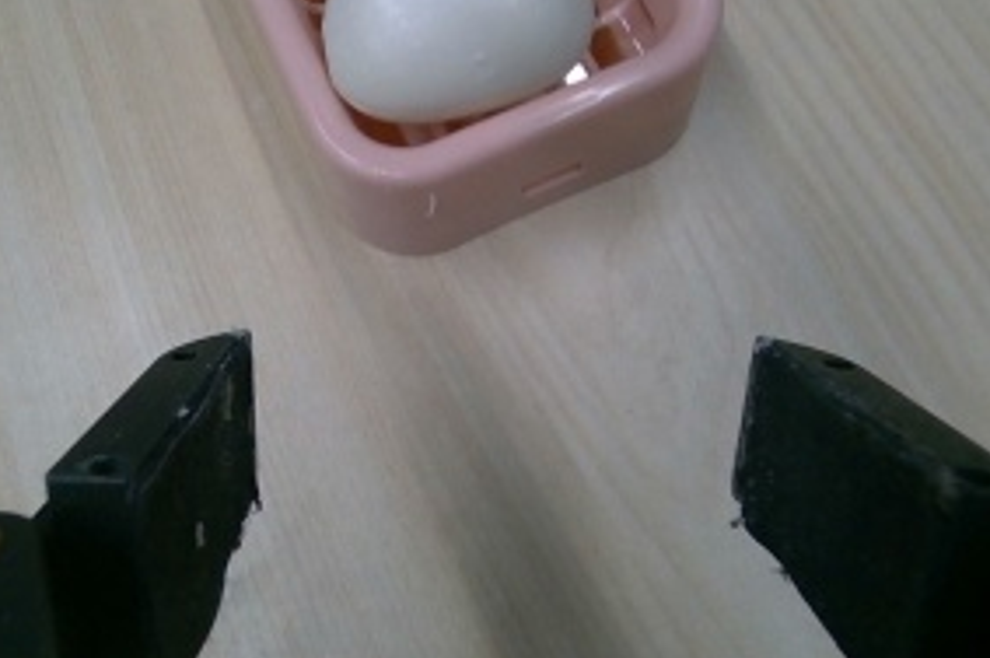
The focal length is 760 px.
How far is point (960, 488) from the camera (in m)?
0.064
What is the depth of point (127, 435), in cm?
7.2
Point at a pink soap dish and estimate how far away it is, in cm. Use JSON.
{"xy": [442, 180], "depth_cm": 14.3}
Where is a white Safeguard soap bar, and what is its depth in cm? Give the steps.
Pixel: (456, 1)
Opposite edges: (327, 14), (592, 14)
Size in pixels = 592 - 327 = 265 px
True size: about 4.9 cm
Depth = focal length * true size / size in pixels = 760 * 4.9 / 265 = 14.1 cm
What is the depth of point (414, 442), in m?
0.160
